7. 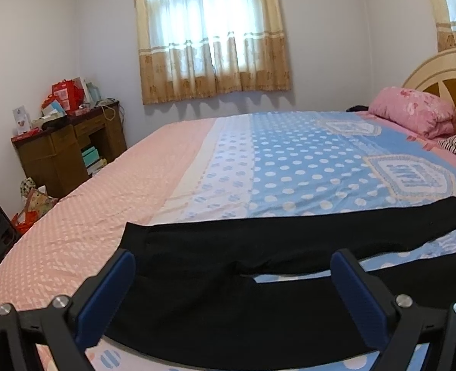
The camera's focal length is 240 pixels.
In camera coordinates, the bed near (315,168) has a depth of sixty-eight centimetres.
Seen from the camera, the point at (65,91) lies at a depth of one hundred eighty-one centimetres.
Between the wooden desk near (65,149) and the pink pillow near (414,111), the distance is two hundred forty-two centimetres.
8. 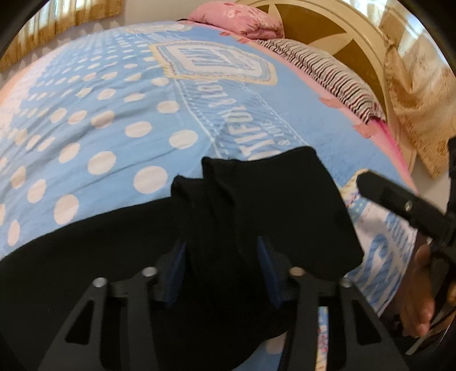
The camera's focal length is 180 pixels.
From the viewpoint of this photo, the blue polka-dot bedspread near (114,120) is seventeen centimetres away.
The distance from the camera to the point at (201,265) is eleven centimetres.
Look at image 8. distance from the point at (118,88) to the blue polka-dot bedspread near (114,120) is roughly nine centimetres
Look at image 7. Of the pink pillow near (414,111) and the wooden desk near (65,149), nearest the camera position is the pink pillow.
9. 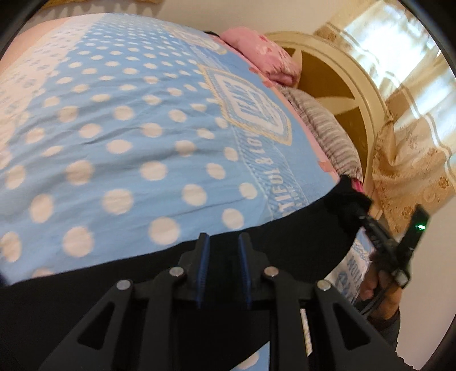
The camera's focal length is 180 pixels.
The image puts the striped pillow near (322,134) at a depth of sixty-six centimetres.
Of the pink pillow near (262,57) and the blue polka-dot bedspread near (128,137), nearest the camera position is the blue polka-dot bedspread.
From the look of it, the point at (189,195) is twenty centimetres from the camera.
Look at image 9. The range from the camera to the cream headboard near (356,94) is sixty-nine centimetres.
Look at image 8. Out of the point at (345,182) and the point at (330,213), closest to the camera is the point at (330,213).
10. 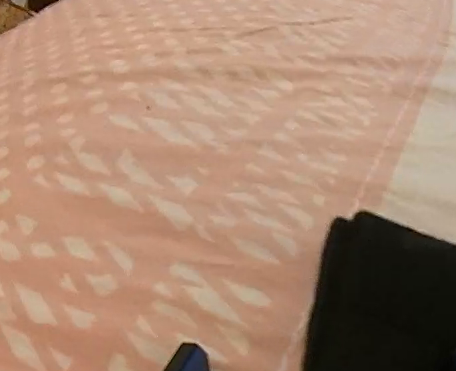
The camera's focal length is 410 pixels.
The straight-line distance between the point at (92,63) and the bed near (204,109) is ten centimetres.
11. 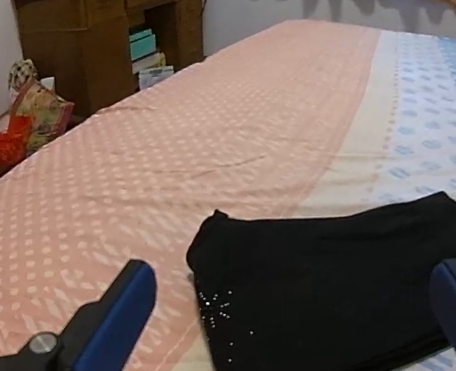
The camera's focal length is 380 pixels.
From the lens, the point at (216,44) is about two hundred fifty-six centimetres away.
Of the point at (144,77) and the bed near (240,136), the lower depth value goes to the bed near (240,136).
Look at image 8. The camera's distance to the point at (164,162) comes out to sixteen centimetres.
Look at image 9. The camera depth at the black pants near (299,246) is twenty-three centimetres.
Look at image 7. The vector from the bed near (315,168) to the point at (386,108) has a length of ninety-two centimetres.
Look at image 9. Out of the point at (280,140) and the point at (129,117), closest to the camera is the point at (129,117).
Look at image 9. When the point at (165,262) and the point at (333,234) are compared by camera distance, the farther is the point at (333,234).
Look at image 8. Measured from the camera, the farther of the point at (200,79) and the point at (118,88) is the point at (200,79).
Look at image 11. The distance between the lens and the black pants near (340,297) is twenty-seven centimetres.
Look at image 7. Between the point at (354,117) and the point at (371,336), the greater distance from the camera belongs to the point at (354,117).
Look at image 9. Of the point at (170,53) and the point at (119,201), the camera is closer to the point at (119,201).
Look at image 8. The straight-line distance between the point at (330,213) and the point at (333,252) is four centimetres.
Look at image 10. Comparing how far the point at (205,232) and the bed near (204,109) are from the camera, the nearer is the point at (205,232).
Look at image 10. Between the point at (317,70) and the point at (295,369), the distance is nineteen centimetres.
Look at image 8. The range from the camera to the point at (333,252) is fourteen centimetres.
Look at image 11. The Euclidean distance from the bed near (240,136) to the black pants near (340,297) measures thirty-four centimetres.
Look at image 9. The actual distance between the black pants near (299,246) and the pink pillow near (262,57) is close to one hundred centimetres.
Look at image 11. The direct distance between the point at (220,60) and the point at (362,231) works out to seventy centimetres.
